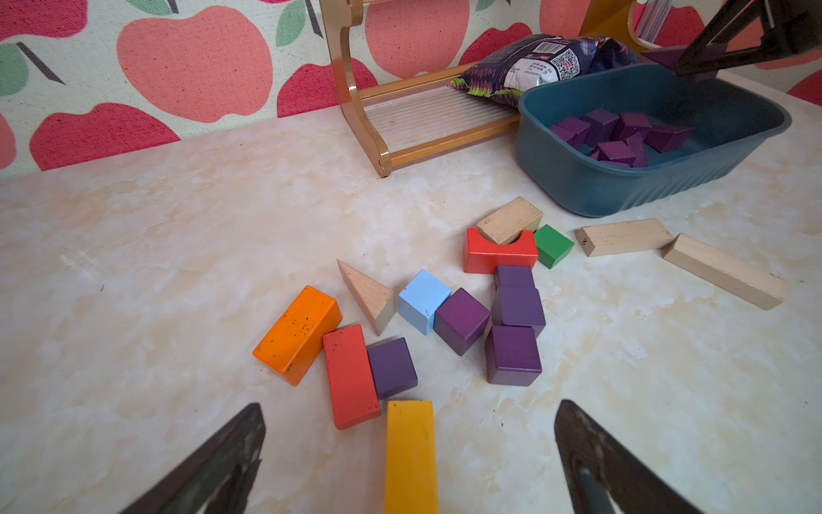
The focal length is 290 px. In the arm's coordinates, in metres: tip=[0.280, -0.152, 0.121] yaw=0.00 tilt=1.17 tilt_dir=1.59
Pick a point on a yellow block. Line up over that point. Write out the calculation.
Yellow block: at (409, 453)
Spot straight below the gripper: (411, 456)
Gap right in the picture ≈ -0.001 m
Gap up in the picture ≈ 0.001 m
Picture right, in the arm's axes = (cos(yaw), sin(yaw)) = (cos(0.00), sin(0.00)) = (1.000, 0.000)
Picture up, in the arm's axes = (-sin(yaw), cos(yaw)) = (0.000, 1.000)
Move = gap right × picture right + gap up × picture up = -0.001 × (1.000, 0.000) + 0.001 × (0.000, 1.000) = (-0.001, 0.001) m
Target = tip + move = (0.280, -0.152) + (-0.001, 0.001) = (0.279, -0.151) m
Distance to move = √((-0.001)² + 0.001²) = 0.001 m
Lined up already (within 0.02 m)? 0.001 < 0.02, so yes
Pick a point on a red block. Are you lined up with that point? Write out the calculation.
Red block: at (349, 378)
Spot straight below the gripper: (411, 456)
Gap right in the picture ≈ -0.042 m
Gap up in the picture ≈ 0.042 m
Picture right, in the arm's axes = (cos(yaw), sin(yaw)) = (cos(0.00), sin(0.00)) = (1.000, 0.000)
Picture up, in the arm's axes = (-sin(yaw), cos(yaw)) = (0.000, 1.000)
Move = gap right × picture right + gap up × picture up = -0.042 × (1.000, 0.000) + 0.042 × (0.000, 1.000) = (-0.042, 0.042) m
Target = tip + move = (0.280, -0.152) + (-0.042, 0.042) = (0.238, -0.110) m
Distance to move = √((-0.042)² + 0.042²) = 0.059 m
Lined up (within 0.02 m)? 0.059 ≥ 0.02, so no
